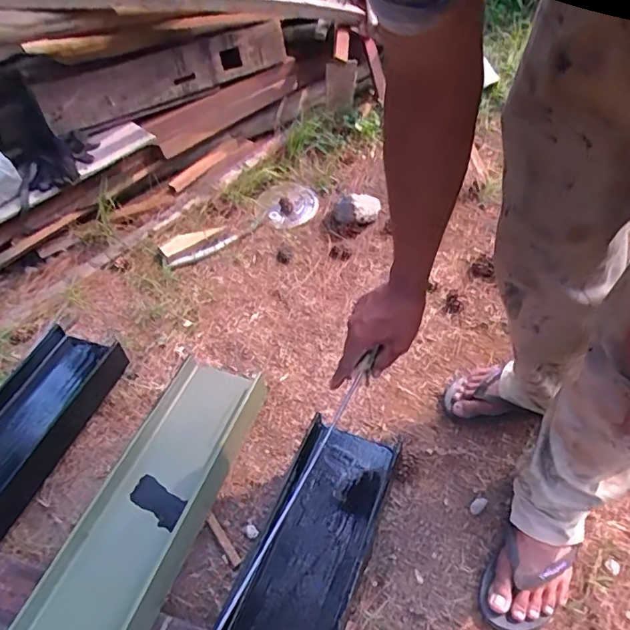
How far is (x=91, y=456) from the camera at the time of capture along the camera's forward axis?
991 mm

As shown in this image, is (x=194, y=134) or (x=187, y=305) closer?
(x=187, y=305)

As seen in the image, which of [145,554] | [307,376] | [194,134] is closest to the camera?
[145,554]

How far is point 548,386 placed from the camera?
2.807 ft

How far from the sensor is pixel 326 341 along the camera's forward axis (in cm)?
114.5

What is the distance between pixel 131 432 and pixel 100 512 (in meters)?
0.245

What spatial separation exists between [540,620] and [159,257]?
111.1 cm

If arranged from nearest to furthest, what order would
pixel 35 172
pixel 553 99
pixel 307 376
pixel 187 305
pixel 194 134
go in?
pixel 553 99, pixel 307 376, pixel 187 305, pixel 35 172, pixel 194 134

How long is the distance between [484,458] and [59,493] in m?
0.769

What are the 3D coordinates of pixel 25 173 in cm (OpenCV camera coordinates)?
(-73.5, -36.0, 132.3)

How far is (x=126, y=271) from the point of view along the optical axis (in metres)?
1.330

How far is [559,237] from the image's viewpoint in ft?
2.026

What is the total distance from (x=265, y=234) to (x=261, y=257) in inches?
3.45

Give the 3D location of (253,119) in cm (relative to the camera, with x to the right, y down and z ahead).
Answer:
(-20.1, -63.4, 169.4)

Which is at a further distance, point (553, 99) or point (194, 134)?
point (194, 134)

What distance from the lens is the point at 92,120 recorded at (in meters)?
1.382

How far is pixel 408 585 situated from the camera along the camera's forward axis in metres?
0.799

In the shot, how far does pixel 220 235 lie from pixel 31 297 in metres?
0.489

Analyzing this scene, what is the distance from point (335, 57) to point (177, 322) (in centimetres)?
91.3

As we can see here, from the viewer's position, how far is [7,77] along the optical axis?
4.656 ft

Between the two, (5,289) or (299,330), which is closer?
(299,330)

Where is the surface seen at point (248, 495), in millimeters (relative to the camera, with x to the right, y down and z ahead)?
(-116, 316, 914)

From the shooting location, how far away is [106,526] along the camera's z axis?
0.794 metres
